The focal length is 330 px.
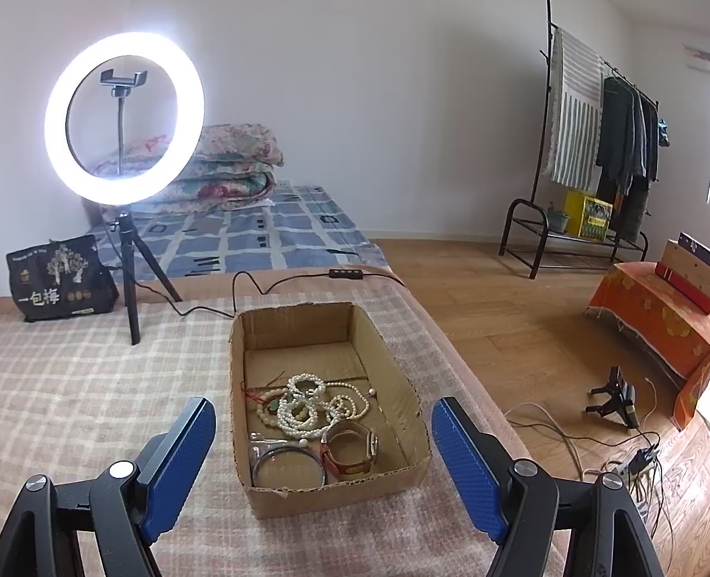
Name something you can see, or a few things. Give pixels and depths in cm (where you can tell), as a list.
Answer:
- cardboard box [403, 474]: 23.8 cm
- black bag [56, 278]: 42.1 cm
- brown-strapped watch [349, 450]: 30.6 cm
- lit ring light [124, 119]
- bangle [287, 466]

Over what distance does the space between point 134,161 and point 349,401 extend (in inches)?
43.66

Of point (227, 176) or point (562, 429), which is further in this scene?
point (227, 176)

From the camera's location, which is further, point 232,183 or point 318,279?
point 232,183

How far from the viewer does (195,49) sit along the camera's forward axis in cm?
115.6

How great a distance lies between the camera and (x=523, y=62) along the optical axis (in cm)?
154.8

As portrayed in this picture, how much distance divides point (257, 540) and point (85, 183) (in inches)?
20.03

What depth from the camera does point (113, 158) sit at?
886 mm

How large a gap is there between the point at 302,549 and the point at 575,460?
2.582ft

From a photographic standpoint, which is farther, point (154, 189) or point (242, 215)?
point (242, 215)

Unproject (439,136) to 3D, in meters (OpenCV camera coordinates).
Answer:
(0.489, -0.860, 1.699)

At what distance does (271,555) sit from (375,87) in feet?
5.974

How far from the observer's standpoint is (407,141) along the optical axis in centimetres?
168.0

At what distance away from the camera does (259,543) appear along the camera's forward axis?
0.209 metres

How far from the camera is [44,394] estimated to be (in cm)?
28.9

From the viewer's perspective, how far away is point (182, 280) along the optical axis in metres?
0.603

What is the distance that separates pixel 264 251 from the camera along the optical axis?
2.684 feet

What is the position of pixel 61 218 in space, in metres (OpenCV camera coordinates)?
(-0.969, -0.262, 0.766)
